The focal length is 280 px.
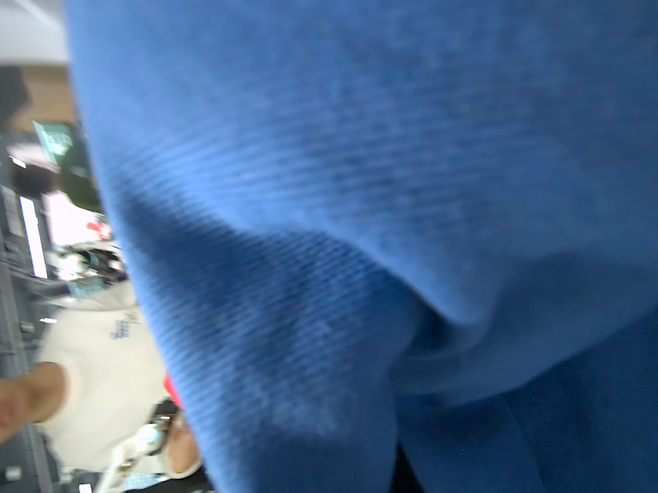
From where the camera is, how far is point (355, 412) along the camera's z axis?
0.189 ft

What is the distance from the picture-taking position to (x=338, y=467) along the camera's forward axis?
5.7 centimetres

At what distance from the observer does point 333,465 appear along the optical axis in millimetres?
57

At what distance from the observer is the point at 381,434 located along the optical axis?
61 millimetres

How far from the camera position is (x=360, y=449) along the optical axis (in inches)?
2.30

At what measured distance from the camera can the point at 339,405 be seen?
57mm

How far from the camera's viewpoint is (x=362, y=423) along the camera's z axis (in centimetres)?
5.9
